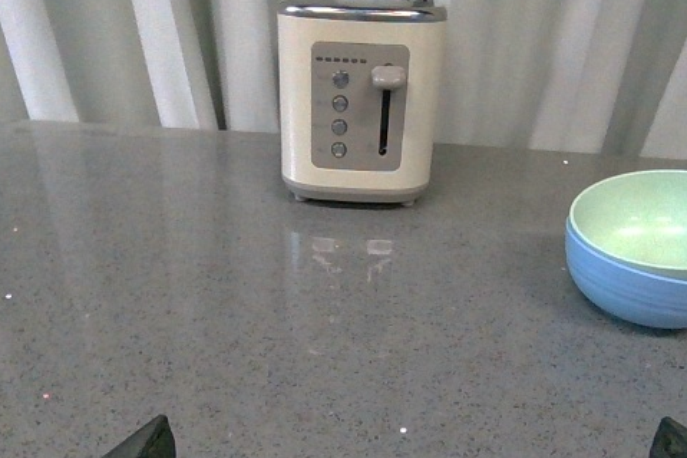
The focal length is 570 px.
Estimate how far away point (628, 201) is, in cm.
44.8
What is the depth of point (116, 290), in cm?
42.4
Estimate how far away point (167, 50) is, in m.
0.735
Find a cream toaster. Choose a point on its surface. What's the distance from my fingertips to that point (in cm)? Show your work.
Where the fingertips would meet: pixel (403, 437), depth ≈ 10.2 cm
Cream toaster: pixel (359, 49), depth ≈ 48.4 cm
Ahead = object depth − fingertip depth = 48.4 − 10.2 = 38.2 cm
Right of the fingertips ≈ -0.4 cm
Down from the fingertips ≈ -24.8 cm
Total distance = √(ahead² + right² + down²) = √(38.2² + (-0.4)² + (-24.8)²) = 45.5 cm
